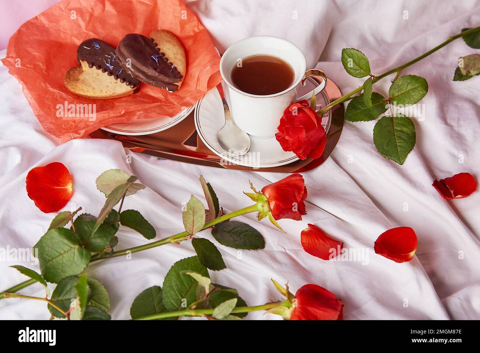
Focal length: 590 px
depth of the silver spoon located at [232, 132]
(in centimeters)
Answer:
65.4 cm.
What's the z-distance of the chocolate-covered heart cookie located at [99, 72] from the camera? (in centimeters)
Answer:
69.4 cm.
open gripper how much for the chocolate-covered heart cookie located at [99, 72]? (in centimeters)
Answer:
8.0 cm.
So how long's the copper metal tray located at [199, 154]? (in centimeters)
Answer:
28.1 cm.
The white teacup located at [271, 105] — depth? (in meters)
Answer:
0.605 m.
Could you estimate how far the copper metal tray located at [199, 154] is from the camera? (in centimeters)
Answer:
65.2 cm.
